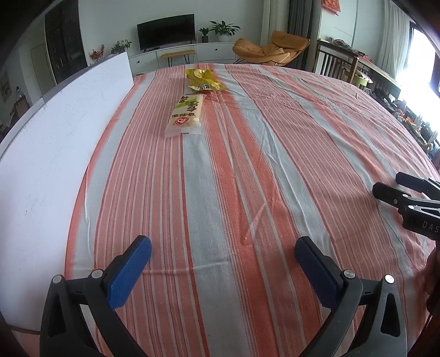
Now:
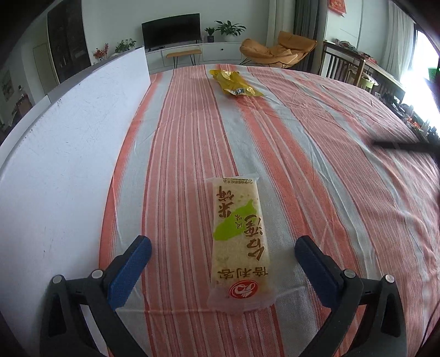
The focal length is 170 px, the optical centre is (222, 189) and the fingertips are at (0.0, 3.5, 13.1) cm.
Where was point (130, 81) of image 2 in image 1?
[110, 84]
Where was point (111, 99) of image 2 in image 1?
[89, 101]
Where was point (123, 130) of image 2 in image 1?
[101, 126]
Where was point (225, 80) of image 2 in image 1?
[195, 77]
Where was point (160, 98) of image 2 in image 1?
[137, 98]
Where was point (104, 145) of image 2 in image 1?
[81, 138]
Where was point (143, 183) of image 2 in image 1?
[108, 173]
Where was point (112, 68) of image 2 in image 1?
[91, 75]
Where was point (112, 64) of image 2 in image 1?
[91, 71]
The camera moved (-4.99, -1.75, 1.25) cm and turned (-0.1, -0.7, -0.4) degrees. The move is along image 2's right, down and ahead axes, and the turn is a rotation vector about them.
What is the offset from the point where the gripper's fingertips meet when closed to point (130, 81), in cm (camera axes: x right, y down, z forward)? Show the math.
Match in image 1: (110, 84)
Lens distortion: too large to triangulate
Depth ~ 19.2 cm
Right of the camera ~ -14.1 cm
Down from the camera ~ -16.5 cm
Offset = (right, down, depth) - fingertips = (-14.1, -16.5, 19.2) - (0.0, 3.5, 13.1) = (-14.1, -20.0, 6.1) cm
Between the fingers? no
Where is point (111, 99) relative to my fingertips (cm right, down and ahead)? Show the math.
Match in image 1: (89, 101)
Lens distortion: too large to triangulate
Depth ~ 13.8 cm
Right of the camera ~ -12.3 cm
Down from the camera ~ -10.0 cm
Offset = (right, down, depth) - fingertips = (-12.3, -10.0, 13.8) - (0.0, 3.5, 13.1) = (-12.3, -13.5, 0.7) cm
Between the fingers? no
